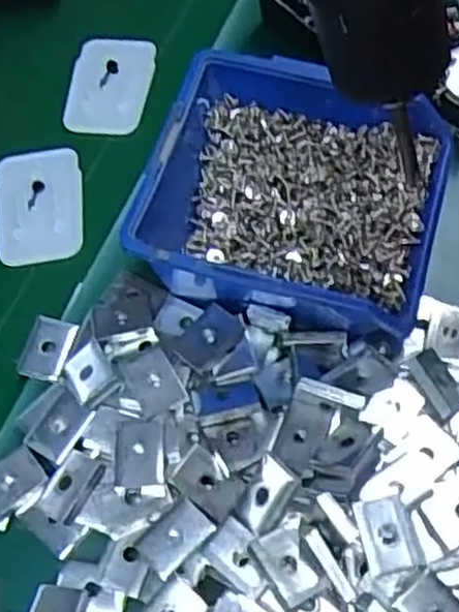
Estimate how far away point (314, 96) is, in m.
0.31
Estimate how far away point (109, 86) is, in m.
0.43
